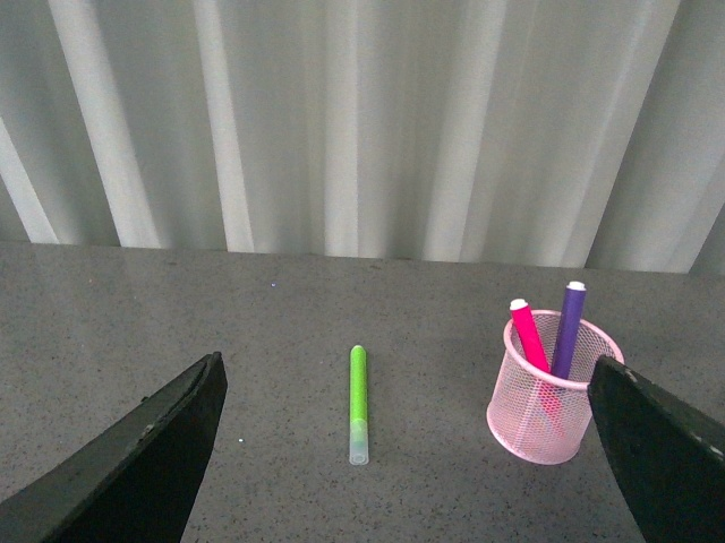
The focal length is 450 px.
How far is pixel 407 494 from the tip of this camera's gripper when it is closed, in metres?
0.287

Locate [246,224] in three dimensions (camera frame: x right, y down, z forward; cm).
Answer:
(-16.1, -7.5, 62.9)

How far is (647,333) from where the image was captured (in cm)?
54.0

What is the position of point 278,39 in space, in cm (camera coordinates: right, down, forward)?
(-10.0, -28.4, 53.2)

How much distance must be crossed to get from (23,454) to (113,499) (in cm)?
40.3

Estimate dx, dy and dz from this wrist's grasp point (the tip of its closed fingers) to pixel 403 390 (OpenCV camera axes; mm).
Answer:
(32, 89, 339)

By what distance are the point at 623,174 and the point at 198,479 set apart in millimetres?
684

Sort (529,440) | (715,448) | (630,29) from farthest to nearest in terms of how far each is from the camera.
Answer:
(630,29) > (529,440) > (715,448)

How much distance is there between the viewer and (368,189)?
599 millimetres

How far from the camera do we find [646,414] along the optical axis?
8.1 cm

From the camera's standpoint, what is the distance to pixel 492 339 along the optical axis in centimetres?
51.4

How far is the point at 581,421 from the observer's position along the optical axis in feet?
1.163

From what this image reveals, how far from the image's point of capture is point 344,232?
639 millimetres

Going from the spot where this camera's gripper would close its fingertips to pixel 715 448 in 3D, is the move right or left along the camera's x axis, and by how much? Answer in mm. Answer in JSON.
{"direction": "right", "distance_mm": 45}

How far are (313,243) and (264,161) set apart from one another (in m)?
0.148

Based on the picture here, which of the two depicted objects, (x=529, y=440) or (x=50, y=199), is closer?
(x=529, y=440)

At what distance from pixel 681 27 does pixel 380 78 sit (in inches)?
14.10

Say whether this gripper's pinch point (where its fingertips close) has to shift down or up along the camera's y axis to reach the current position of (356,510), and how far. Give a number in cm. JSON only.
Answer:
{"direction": "down", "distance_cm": 15.2}

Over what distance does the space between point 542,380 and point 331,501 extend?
0.596 feet

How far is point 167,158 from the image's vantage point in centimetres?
61.7

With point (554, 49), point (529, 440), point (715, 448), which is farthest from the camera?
point (554, 49)

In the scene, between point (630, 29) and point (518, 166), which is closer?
point (630, 29)

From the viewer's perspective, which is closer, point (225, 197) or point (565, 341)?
point (565, 341)

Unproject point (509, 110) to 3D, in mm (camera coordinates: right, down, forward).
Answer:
(182, -208, 556)

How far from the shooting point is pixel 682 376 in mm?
478

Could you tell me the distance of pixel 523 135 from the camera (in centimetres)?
59.3

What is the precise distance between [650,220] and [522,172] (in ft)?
0.650
